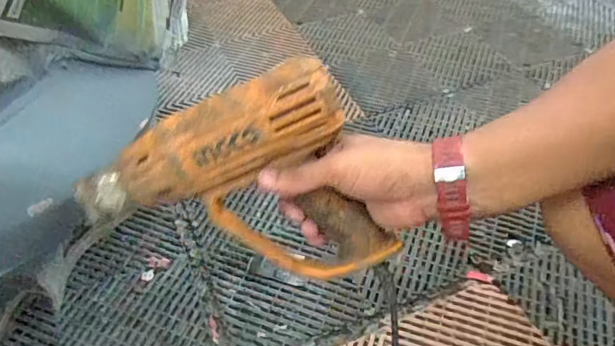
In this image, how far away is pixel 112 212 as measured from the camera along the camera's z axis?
0.434 m

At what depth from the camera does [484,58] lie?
3.921ft

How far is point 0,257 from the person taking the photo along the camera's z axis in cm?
45.4

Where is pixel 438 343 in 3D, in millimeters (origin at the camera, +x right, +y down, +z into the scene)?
(183, 238, 706)

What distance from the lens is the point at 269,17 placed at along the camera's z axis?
1330mm

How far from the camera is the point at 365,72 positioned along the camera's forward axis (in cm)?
115.8

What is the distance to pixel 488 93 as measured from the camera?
3.603ft

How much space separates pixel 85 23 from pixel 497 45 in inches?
39.77

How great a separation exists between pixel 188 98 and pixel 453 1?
2.599ft

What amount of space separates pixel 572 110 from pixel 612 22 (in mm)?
1155

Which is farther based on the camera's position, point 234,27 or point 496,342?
point 234,27

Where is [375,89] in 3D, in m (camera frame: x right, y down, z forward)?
(0.147, -0.182, 1.104)

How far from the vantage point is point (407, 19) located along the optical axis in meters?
1.331

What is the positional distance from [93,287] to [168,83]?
516 millimetres

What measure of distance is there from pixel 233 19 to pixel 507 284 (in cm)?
93.7

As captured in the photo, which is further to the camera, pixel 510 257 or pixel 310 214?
pixel 510 257

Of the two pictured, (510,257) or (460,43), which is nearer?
(510,257)

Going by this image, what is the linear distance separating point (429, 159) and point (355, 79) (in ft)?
2.554

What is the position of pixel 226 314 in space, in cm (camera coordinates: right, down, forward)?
(-11.9, 20.8, 74.4)

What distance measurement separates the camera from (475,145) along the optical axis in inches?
14.67

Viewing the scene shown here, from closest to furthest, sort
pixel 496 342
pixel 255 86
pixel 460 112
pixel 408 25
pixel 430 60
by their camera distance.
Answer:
pixel 255 86 < pixel 496 342 < pixel 460 112 < pixel 430 60 < pixel 408 25

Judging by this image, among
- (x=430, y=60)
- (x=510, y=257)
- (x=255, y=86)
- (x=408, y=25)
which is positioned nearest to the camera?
(x=255, y=86)

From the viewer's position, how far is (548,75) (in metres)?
1.139
